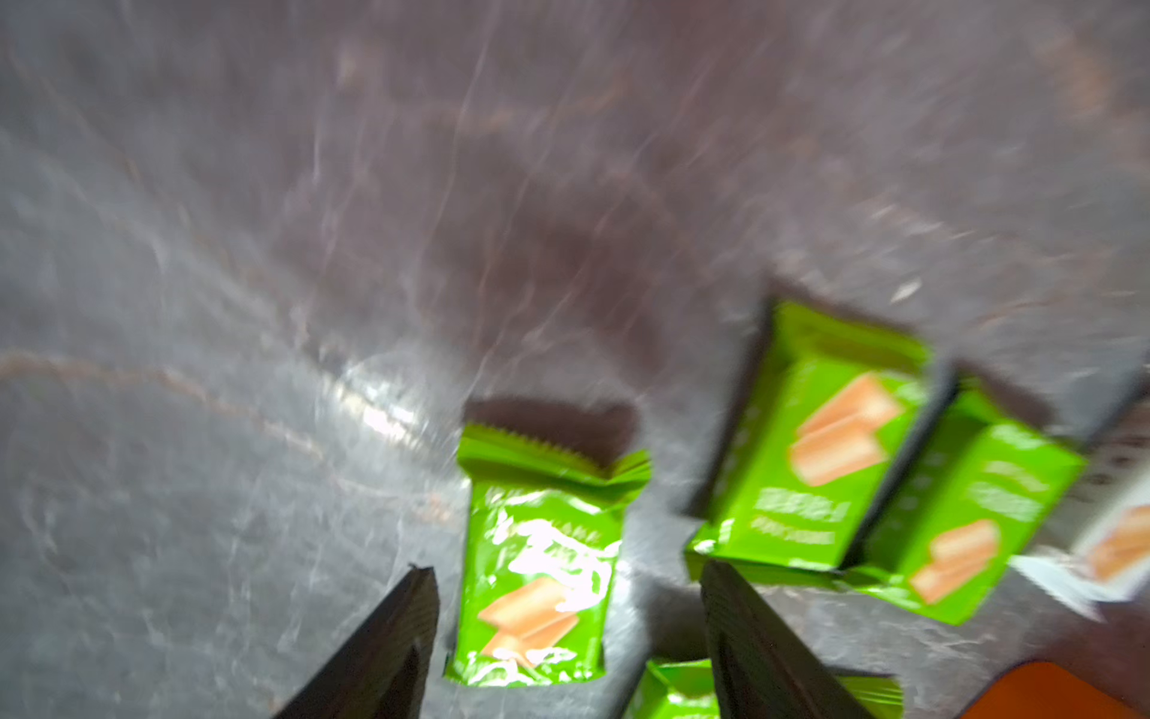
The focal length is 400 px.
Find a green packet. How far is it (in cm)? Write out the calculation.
Pixel: (539, 560)
Edge pixels: (512, 688), (557, 445)
Span in pixels = √((557 - 512)² + (688 - 445)²) = 247 px
Real span ≈ 7.3 cm
Depth = focal length · real span / span in pixels = 400 · 7.3 / 247 = 11.8 cm
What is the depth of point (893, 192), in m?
0.11
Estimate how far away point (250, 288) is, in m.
0.10
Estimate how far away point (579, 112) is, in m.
0.10
